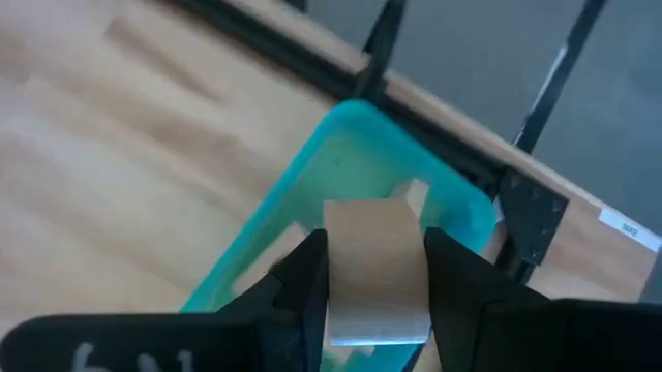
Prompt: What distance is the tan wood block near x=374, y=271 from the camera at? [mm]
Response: I'd estimate 94 mm.

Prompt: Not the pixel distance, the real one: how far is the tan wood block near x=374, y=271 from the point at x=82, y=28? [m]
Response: Roughly 0.284 m in a straight line.

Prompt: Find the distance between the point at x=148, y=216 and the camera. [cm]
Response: Looks like 24.6 cm.

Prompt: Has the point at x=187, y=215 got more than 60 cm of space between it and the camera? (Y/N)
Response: N

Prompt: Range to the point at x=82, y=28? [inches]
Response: The depth is 9.6 in.

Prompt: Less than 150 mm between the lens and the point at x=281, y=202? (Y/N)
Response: N

